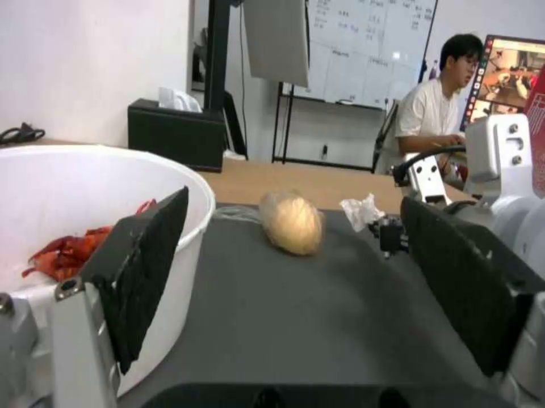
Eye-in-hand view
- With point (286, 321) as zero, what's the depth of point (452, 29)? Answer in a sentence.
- From the camera, point (452, 29) is more distant than point (286, 321) by 2.690 metres.
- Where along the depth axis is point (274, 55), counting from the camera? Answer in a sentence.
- Point (274, 55) lies at roughly 1.800 metres from the camera.
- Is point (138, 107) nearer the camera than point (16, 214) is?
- No.
